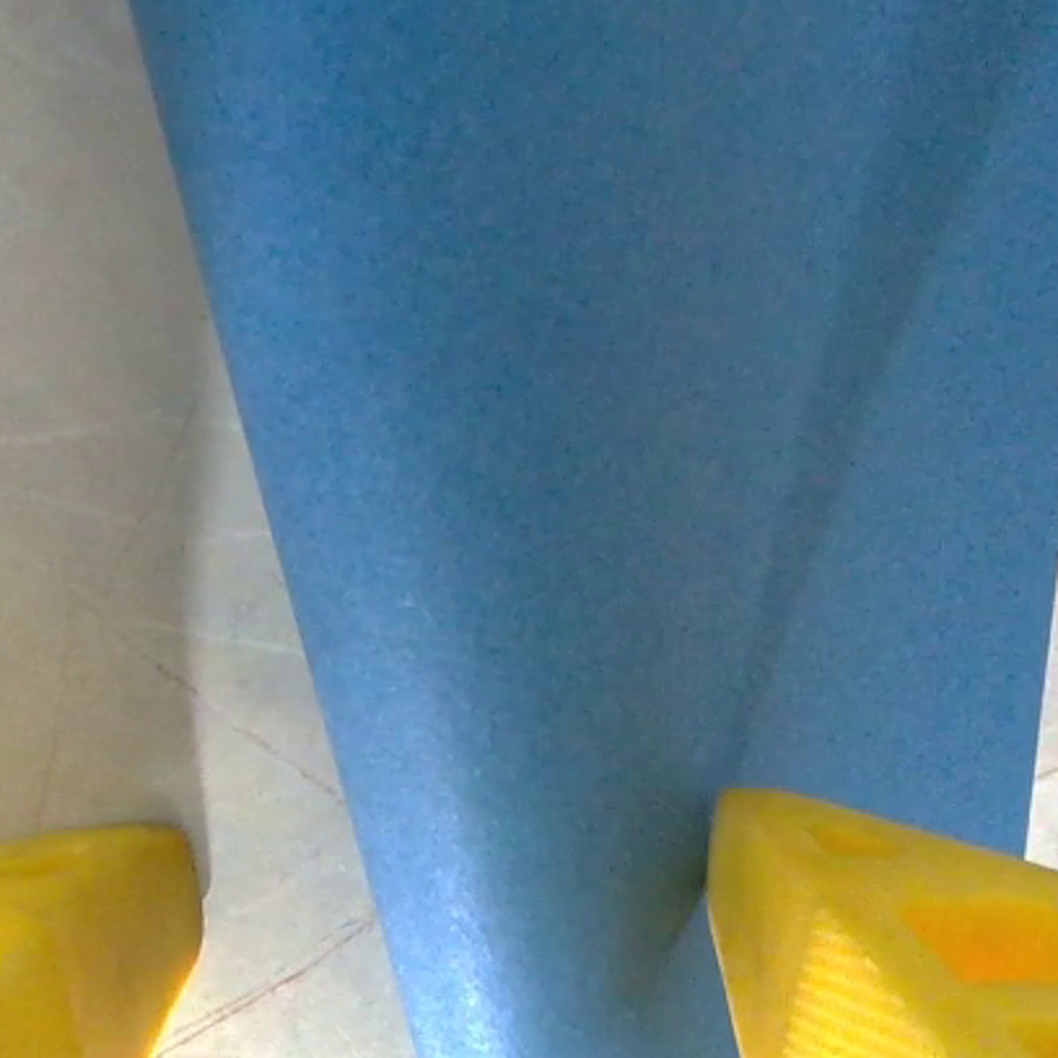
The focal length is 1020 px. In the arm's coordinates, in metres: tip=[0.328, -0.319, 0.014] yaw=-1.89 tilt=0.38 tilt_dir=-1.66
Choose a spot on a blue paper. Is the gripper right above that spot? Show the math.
Blue paper: pixel (646, 356)
Where the gripper would land: (432, 845)
Offset right in the picture ≈ 0.018 m
Offset up in the picture ≈ 0.044 m
Picture right, in the arm's axes = (cos(yaw), sin(yaw)) = (cos(-1.89), sin(-1.89)) = (-0.314, -0.949)
Picture up, in the arm's axes = (-sin(yaw), cos(yaw)) = (0.949, -0.314)
Move = offset right · picture right + offset up · picture up = 0.018 · (-0.314, -0.949) + 0.044 · (0.949, -0.314) = (0.036, -0.031) m
Goal = tip + move = (0.328, -0.319) + (0.036, -0.031) = (0.364, -0.350) m
Distance to move = √(0.036² + (-0.031)²) = 0.048 m
Lined up (within 0.02 m)? 0.048 ≥ 0.02, so no
